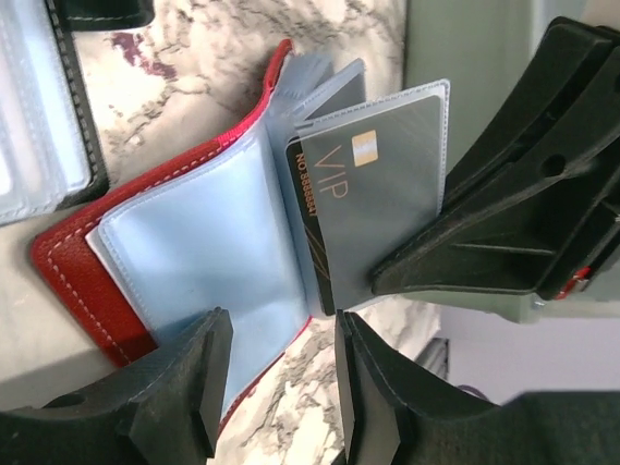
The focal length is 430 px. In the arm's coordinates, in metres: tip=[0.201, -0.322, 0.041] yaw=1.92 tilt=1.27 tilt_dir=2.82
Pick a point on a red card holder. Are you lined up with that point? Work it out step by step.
Red card holder: pixel (62, 256)
Spot straight below the gripper: (244, 317)
Gap right in the picture ≈ -0.063 m
Gap up in the picture ≈ 0.022 m
Picture right, in the arm's axes = (cos(yaw), sin(yaw)) = (cos(1.92), sin(1.92)) = (-0.342, 0.940)
Picture up, in the arm's axes = (-sin(yaw), cos(yaw)) = (-0.940, -0.342)
Move = gap right × picture right + gap up × picture up = -0.063 × (-0.342, 0.940) + 0.022 × (-0.940, -0.342) = (0.001, -0.067) m
Target = tip + move = (0.201, -0.322) + (0.001, -0.067) = (0.202, -0.389) m
Length of the move = √(0.001² + (-0.067)²) = 0.067 m
Lined up (within 0.02 m)? 0.067 ≥ 0.02, so no
